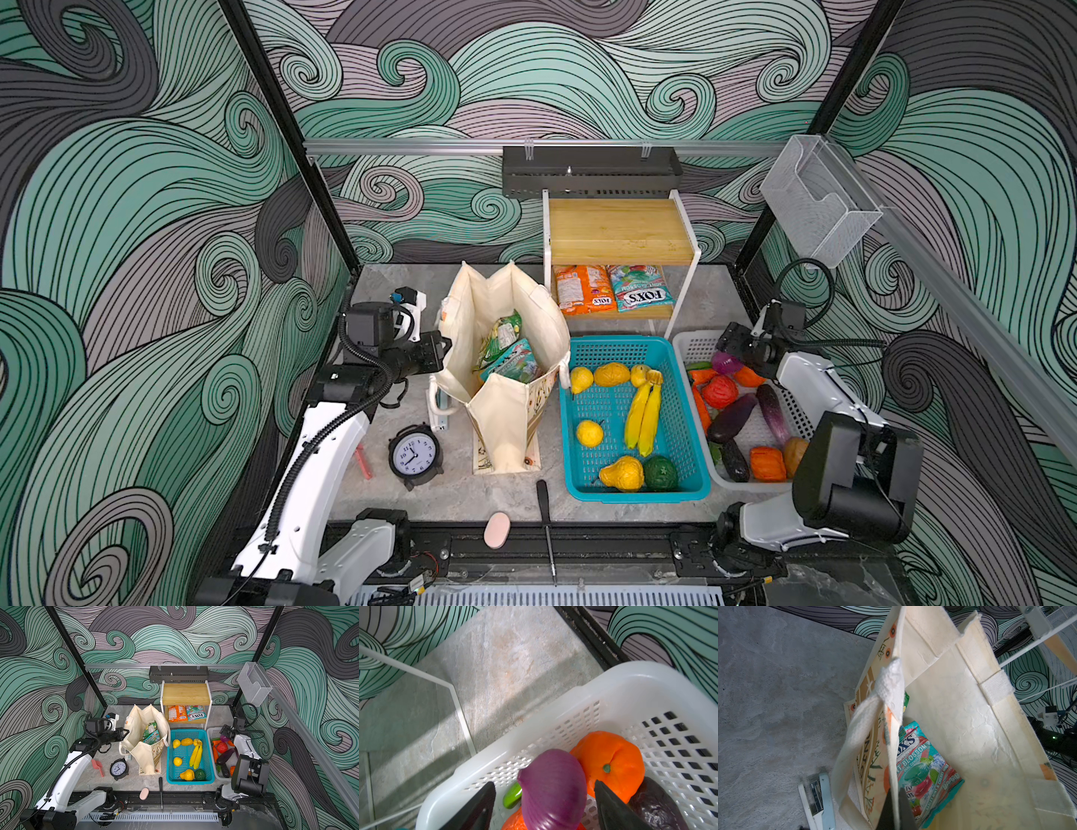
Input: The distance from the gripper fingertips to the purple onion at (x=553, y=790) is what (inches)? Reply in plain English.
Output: Roughly 0.4 in.
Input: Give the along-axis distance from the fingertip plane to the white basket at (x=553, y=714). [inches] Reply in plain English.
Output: Around 1.4 in forward.
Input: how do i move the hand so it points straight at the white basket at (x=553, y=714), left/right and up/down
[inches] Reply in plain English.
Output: Jog 0.4 in right and 1.6 in up.
